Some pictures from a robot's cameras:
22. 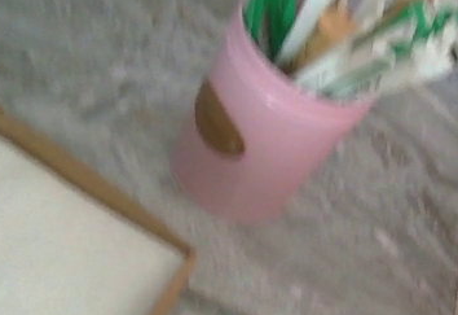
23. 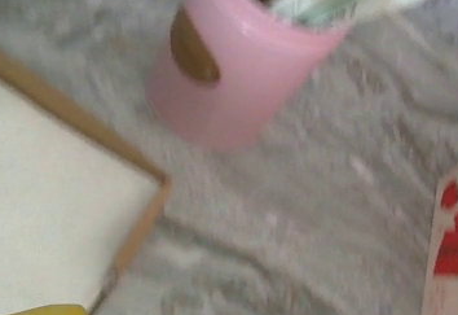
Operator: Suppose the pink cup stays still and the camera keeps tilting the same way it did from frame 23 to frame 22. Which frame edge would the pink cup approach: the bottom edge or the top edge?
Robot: The bottom edge.
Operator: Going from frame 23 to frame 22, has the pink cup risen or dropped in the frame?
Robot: Dropped.
